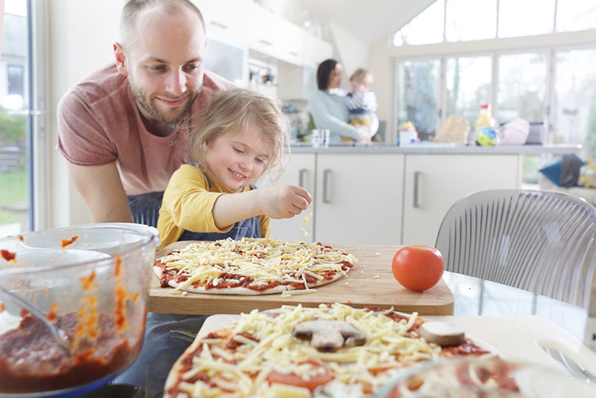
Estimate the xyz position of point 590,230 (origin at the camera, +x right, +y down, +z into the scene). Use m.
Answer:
(0.75, 0.08, 1.29)

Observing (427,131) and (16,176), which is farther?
(427,131)

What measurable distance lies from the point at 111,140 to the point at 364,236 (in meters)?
2.01

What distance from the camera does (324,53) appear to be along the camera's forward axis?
7242 millimetres

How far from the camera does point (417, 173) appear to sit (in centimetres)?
322

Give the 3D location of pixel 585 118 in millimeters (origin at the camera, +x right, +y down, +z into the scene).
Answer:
(4168, -1166, 7328)

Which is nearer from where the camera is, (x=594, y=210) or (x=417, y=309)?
(x=417, y=309)

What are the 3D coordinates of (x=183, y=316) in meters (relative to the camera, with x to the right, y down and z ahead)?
(-0.22, 0.23, 0.98)

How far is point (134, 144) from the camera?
188cm

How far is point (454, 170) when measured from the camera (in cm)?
317

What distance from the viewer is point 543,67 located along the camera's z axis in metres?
7.61

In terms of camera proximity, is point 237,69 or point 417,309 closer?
point 417,309

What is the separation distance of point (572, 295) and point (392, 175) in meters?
2.04

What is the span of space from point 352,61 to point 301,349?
7768 millimetres

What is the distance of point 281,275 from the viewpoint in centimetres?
103

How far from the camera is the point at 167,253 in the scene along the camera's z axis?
134 centimetres

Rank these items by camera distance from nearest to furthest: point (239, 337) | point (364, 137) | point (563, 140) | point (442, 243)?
point (239, 337) < point (442, 243) < point (364, 137) < point (563, 140)

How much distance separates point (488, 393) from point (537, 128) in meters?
3.92

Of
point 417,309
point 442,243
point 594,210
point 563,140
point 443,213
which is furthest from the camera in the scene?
point 563,140

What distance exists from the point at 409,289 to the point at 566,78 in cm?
773

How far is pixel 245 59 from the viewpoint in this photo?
5.19 metres

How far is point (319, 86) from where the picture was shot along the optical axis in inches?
191

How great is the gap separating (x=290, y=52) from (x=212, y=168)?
4814 millimetres
